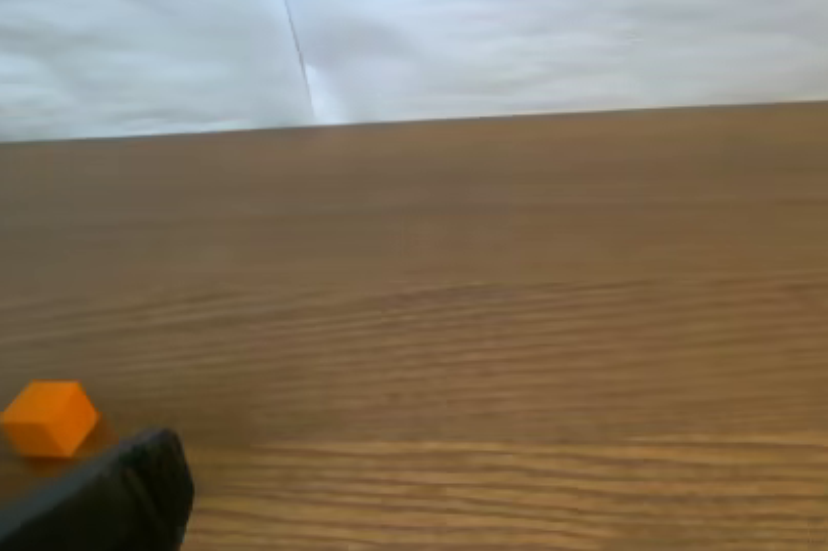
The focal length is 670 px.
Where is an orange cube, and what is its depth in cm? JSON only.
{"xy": [50, 418], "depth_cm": 32.2}
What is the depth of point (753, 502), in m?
0.282
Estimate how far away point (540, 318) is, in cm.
39.1
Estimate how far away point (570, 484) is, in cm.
29.7
